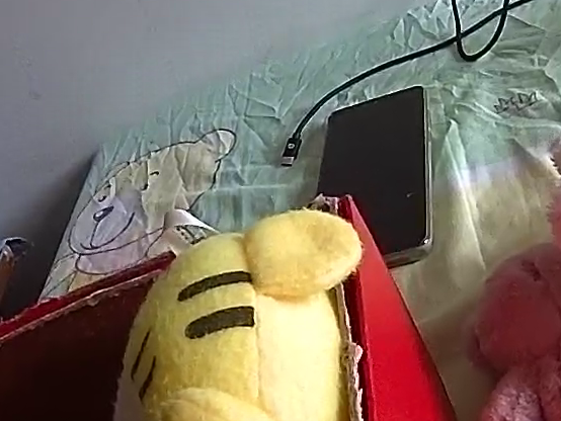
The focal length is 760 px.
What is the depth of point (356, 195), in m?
0.445
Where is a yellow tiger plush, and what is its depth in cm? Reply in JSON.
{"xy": [235, 350], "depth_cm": 17.7}
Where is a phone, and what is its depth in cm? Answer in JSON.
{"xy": [376, 145], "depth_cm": 47.2}
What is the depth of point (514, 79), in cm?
46.8
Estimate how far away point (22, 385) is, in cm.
30.6
